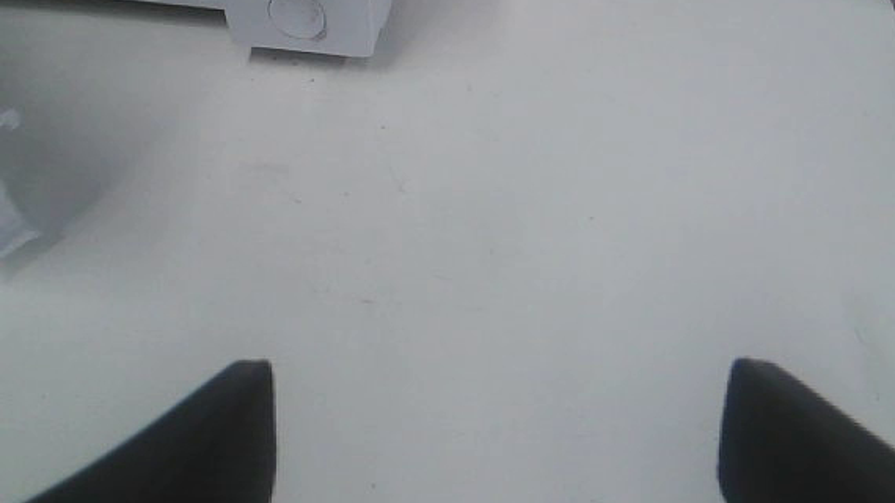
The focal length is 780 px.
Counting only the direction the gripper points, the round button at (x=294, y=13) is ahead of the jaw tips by 40.6 cm.
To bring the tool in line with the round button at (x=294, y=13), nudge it left.
